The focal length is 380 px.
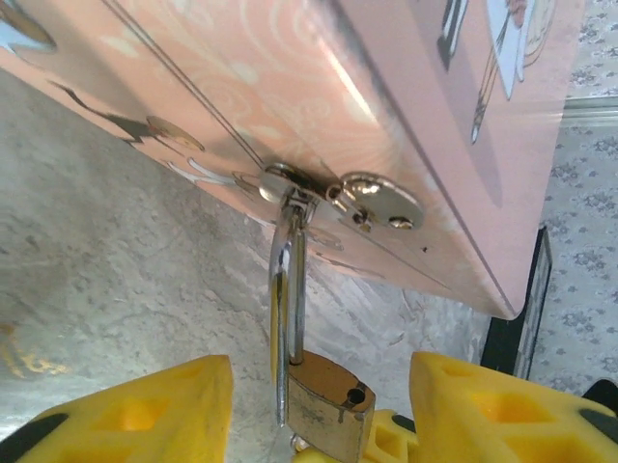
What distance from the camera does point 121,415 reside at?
71mm

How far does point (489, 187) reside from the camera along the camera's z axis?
9.3 centimetres

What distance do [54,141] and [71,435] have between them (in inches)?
2.71

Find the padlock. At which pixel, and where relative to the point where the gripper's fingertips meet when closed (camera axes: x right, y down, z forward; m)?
[323, 400], offset (0.001, 0.010, 0.007)

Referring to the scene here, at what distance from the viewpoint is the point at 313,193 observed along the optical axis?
82 mm

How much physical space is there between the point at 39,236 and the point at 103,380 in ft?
0.153

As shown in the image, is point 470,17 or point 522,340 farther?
point 522,340

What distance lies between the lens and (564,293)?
693 mm

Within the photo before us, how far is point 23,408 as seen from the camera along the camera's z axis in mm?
95

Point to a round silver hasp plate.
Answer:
(379, 201)

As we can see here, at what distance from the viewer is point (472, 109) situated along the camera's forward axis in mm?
77

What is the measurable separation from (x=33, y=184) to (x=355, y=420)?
0.328 ft

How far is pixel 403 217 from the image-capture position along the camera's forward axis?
77 millimetres

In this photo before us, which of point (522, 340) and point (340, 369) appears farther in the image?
point (522, 340)

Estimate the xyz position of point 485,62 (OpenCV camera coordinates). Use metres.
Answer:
(0.036, -0.036, 0.079)

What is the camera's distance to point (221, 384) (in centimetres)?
8.5

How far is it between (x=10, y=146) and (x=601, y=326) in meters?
0.821

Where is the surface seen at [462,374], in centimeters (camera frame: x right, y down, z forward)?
(3.1, 2.9, 7.7)

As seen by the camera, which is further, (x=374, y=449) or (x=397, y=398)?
(x=397, y=398)
